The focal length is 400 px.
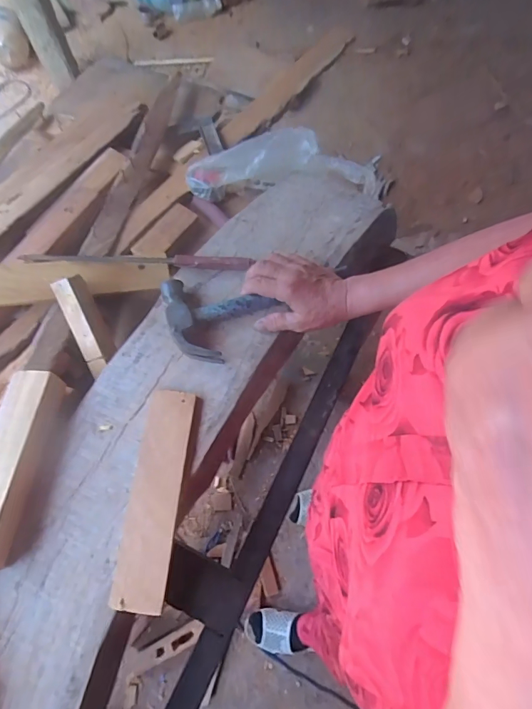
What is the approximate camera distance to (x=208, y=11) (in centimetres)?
201.7

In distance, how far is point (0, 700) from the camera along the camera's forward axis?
1.176ft

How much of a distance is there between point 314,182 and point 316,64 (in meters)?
0.40

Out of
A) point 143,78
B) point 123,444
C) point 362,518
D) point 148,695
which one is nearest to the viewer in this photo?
point 362,518

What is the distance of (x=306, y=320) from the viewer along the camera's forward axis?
0.47 metres

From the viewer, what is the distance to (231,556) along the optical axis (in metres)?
1.09

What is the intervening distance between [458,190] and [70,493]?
6.203 ft

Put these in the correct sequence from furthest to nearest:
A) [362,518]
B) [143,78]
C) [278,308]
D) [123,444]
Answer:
1. [143,78]
2. [278,308]
3. [123,444]
4. [362,518]

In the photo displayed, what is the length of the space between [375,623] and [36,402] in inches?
15.56

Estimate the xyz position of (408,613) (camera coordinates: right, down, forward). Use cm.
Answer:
(6.0, 10.8, 16.8)

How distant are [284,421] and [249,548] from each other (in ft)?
2.51

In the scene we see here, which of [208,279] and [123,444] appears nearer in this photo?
[123,444]

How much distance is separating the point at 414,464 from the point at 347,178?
0.60 m

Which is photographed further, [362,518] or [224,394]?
[224,394]

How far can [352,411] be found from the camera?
292 mm

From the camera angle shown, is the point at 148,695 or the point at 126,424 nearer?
the point at 126,424

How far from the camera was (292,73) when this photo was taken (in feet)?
2.82

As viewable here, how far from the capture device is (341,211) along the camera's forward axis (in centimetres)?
58.3

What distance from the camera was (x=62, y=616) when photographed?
15.08 inches

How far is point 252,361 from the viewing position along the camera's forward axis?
0.48 m

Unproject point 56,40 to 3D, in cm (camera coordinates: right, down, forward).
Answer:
(-80.7, -121.2, 155.5)

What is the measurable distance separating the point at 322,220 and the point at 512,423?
0.55 m

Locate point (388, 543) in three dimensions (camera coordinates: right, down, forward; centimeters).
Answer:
(5.9, 9.1, 19.5)
